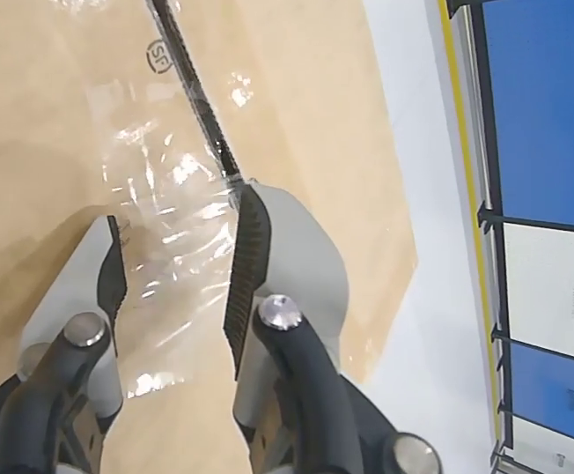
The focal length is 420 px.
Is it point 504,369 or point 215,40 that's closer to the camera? point 215,40
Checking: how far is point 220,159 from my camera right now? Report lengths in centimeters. 15.9
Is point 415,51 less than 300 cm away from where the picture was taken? Yes
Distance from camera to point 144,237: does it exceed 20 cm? No
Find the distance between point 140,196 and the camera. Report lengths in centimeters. 13.7
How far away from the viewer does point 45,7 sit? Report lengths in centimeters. 10.2
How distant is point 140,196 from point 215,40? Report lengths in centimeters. 6.4
